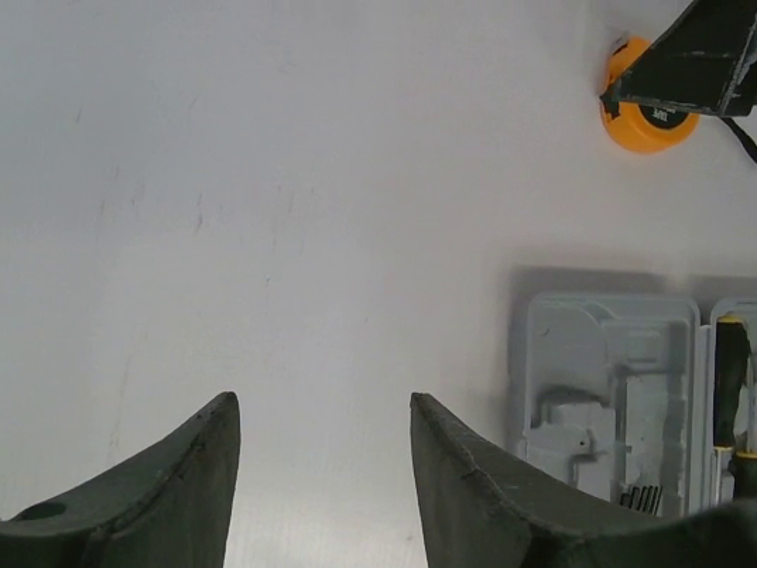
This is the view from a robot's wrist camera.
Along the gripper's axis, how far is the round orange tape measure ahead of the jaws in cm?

approx. 22.9 centimetres

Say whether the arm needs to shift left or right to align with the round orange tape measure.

right

